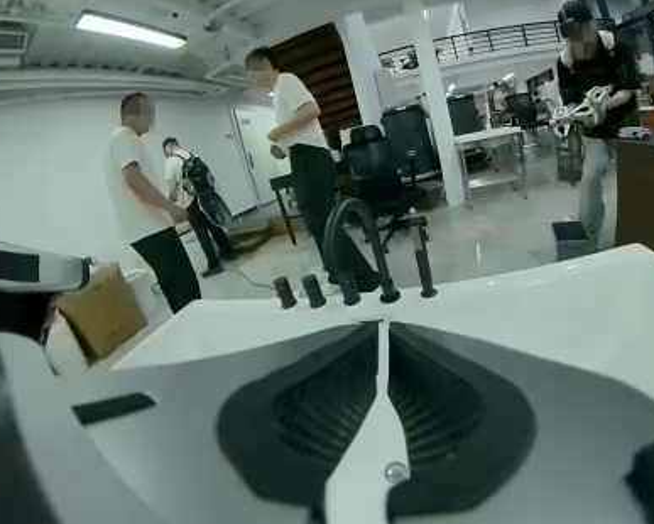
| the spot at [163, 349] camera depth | 0.9 m |
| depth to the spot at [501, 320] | 0.5 m |
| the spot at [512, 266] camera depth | 1.4 m |
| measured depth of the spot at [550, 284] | 0.5 m |
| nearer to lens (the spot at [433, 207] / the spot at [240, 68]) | The spot at [433, 207] |
